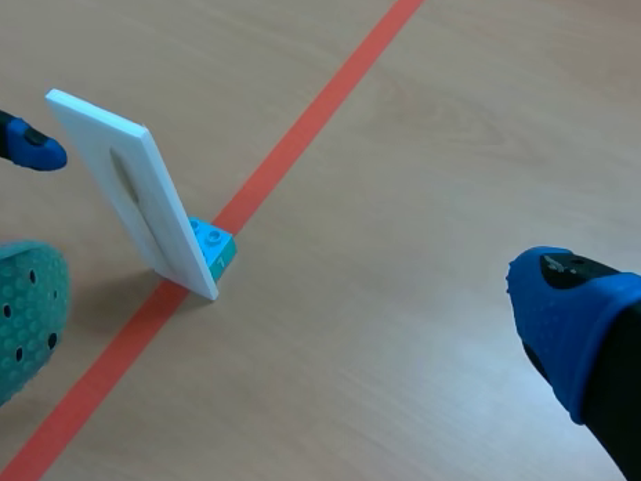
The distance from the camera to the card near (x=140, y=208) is 28cm.
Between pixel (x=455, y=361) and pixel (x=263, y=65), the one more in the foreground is pixel (x=455, y=361).
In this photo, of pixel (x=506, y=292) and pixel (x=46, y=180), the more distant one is pixel (x=46, y=180).
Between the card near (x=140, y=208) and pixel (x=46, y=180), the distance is 17cm.
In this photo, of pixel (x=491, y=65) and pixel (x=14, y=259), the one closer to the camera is pixel (x=14, y=259).
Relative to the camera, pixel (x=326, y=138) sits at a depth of 40cm.
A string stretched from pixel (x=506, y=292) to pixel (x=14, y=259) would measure 29cm.
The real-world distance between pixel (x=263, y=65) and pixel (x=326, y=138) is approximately 10cm.
